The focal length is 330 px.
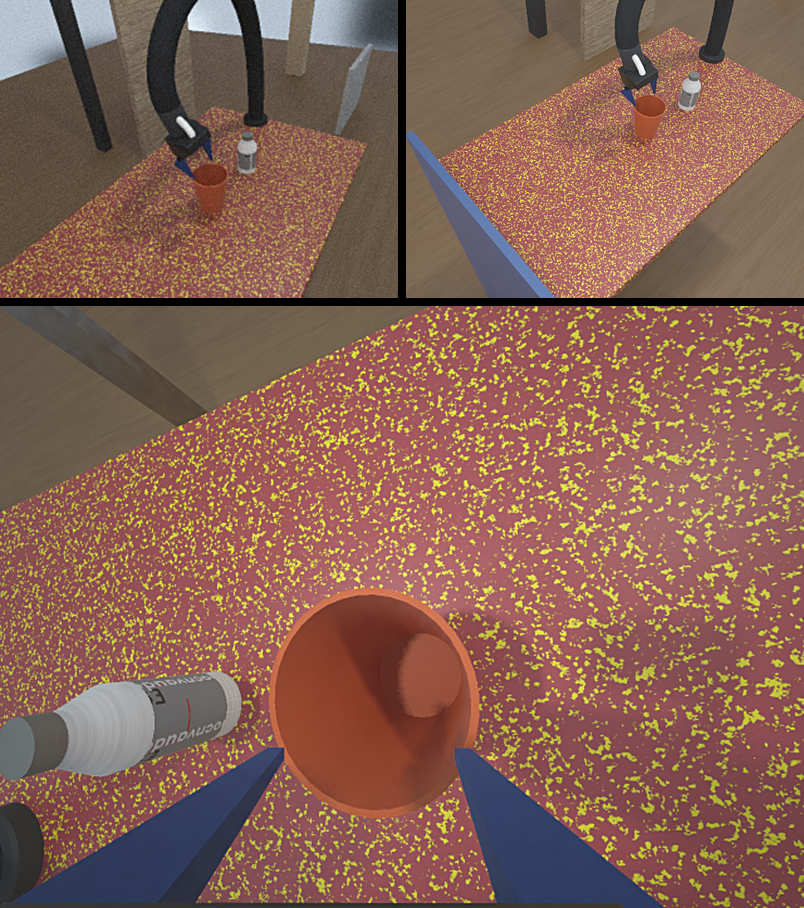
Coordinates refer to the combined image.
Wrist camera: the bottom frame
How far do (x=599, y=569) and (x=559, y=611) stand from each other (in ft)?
0.116

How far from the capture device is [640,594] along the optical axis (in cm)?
19.8

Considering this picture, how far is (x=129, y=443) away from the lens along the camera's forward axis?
1.704 m

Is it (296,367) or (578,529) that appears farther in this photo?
(296,367)

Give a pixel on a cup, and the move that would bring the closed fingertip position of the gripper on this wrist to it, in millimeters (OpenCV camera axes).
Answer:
(373, 702), offset (-7, 11, 98)

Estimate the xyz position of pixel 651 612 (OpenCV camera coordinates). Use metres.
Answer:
(0.149, 0.003, 0.195)

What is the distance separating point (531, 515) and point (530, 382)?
0.097m

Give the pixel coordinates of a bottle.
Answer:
(121, 725)

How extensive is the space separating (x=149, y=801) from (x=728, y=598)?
45.3 cm

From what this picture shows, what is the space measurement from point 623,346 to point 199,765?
44.3 centimetres

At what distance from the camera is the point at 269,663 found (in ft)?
0.870

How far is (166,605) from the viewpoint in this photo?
302 mm

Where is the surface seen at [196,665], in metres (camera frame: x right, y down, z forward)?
(-0.179, 0.051, 0.285)

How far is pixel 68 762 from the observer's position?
172mm

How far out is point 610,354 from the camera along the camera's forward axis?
21.7 cm

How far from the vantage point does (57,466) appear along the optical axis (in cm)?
184.6

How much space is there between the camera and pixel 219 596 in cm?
28.6

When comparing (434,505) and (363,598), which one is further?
(434,505)

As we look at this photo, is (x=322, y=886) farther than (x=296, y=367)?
No
